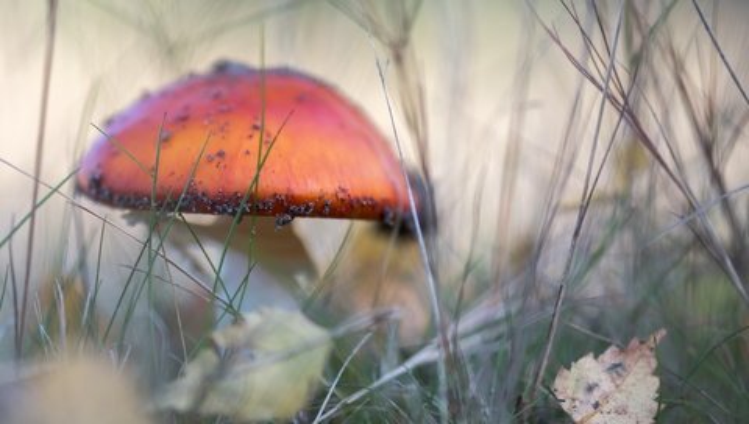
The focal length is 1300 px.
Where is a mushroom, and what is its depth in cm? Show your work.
Location: (245, 153)
Edges: (92, 147), (398, 162)
Apparent size = sqrt((398 - 92)^2 + (162 - 147)^2) = 306 px
Physical size ≈ 9.8 cm
Distance = focal length * physical size / apparent size = 1300 * 9.8 / 306 = 41.6 cm
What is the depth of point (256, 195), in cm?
39.0
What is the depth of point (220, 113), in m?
0.421
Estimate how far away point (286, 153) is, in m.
0.409
